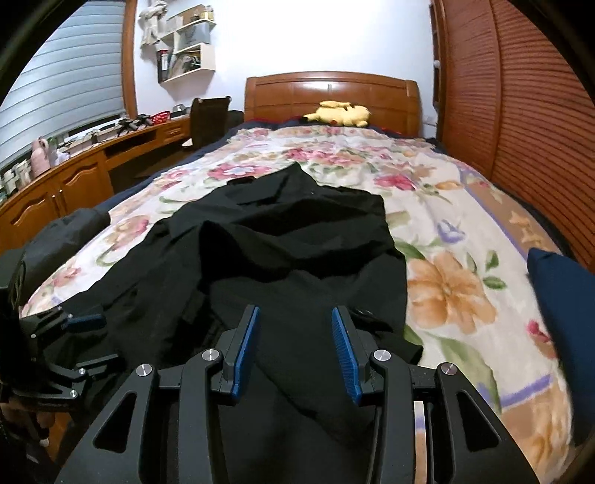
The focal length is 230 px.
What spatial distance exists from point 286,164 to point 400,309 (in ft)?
2.244

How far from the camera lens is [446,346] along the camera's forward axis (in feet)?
0.618

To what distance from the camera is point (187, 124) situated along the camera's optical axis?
1.518 meters

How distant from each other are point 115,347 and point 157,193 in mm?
585

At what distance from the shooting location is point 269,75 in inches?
57.90

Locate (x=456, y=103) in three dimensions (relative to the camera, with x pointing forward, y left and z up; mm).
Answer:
(892, -945, 879)

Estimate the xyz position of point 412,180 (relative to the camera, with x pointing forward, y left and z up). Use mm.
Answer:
(589, -336, 209)

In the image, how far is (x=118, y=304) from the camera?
0.760ft

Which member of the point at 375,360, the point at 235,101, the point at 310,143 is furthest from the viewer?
the point at 235,101

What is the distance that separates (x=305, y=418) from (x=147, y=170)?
164.3 centimetres

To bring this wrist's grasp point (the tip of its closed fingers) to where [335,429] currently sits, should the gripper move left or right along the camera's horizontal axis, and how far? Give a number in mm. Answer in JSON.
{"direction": "right", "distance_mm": 25}

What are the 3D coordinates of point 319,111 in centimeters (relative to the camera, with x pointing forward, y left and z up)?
(139.3, -15.5, 98.4)

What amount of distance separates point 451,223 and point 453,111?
3.808 feet

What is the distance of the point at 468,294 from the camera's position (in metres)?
0.248

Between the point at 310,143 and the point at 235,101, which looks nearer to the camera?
the point at 310,143

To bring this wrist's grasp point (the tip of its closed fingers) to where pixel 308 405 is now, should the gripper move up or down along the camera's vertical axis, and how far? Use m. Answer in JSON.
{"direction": "down", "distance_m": 0.072}

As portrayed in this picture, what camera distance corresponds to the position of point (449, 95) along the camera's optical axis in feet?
3.163

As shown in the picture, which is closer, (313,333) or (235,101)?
(313,333)

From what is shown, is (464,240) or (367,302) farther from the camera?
(464,240)

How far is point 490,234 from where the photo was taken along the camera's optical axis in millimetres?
343

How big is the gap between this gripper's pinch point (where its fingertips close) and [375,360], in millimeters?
62

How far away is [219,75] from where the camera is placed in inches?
60.11

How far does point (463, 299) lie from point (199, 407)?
0.312 meters

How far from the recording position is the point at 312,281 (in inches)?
9.98

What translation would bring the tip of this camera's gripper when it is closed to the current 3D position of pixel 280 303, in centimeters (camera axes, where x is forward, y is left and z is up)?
(9.7, 1.8, -1.4)

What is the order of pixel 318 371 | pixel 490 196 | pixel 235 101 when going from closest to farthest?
pixel 318 371 < pixel 490 196 < pixel 235 101

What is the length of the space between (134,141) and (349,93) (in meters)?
1.591
